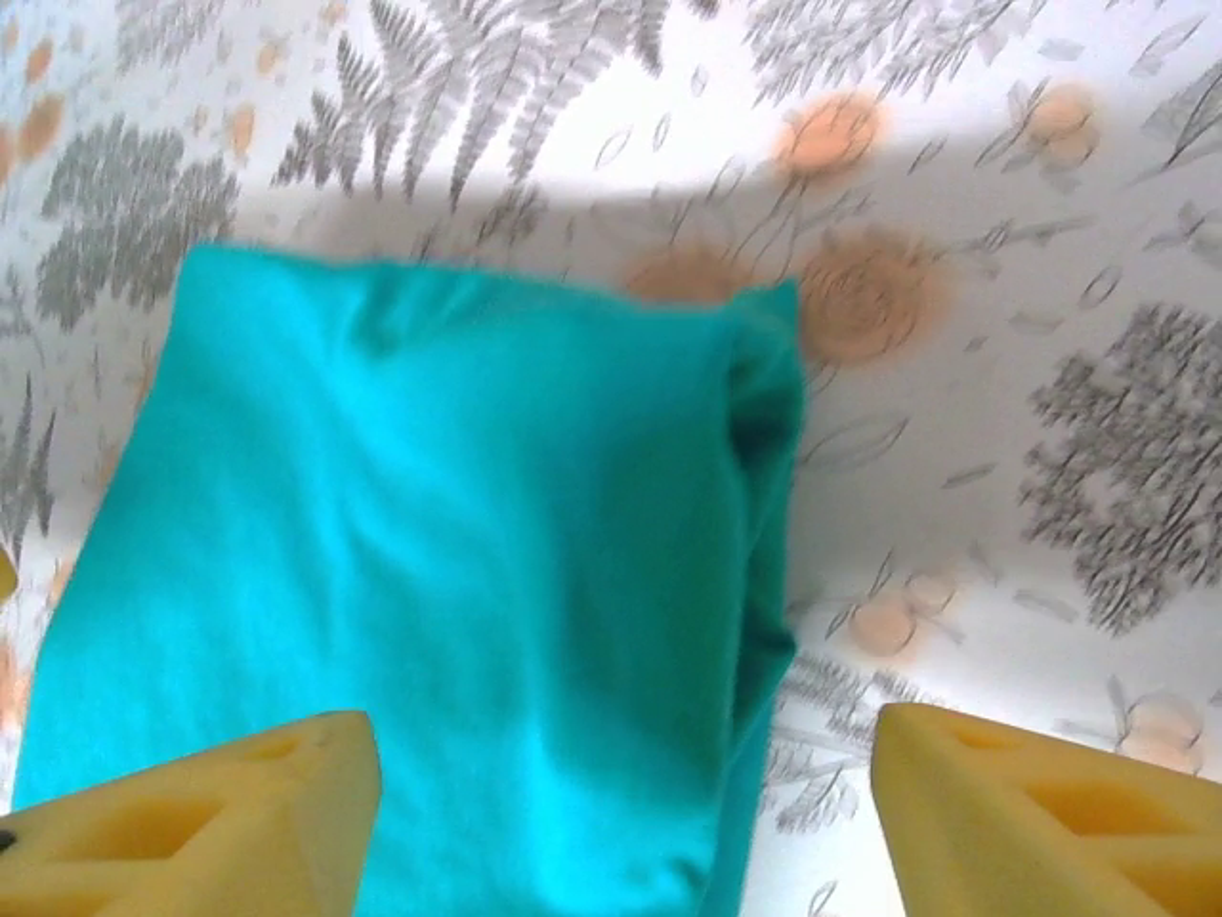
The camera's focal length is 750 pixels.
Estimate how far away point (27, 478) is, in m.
0.285
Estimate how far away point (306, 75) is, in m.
0.253
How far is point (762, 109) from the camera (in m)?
0.176
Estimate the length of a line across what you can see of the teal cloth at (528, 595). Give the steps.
Physical size ≈ 15.6 cm
Endpoints: (76, 567), (779, 612)
Apparent size = √((779 − 76)² + (612 − 567)²) = 704 px
